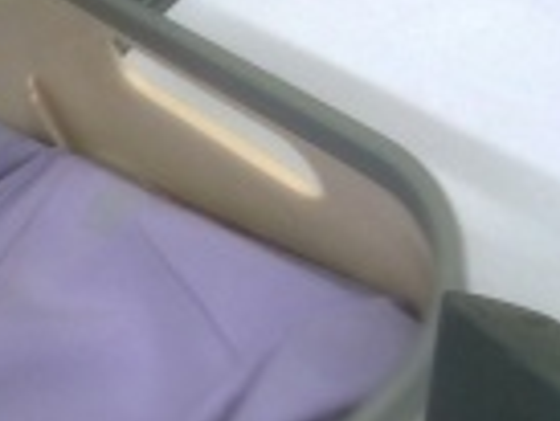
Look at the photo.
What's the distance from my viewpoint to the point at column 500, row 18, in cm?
31.1 centimetres
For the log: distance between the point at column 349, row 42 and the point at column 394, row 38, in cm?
1.5 centimetres
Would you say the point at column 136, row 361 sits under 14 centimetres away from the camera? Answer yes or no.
No
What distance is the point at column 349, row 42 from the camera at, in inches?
12.6 inches
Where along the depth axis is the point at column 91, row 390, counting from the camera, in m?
0.243 metres
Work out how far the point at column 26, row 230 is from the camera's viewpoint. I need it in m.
0.283 metres
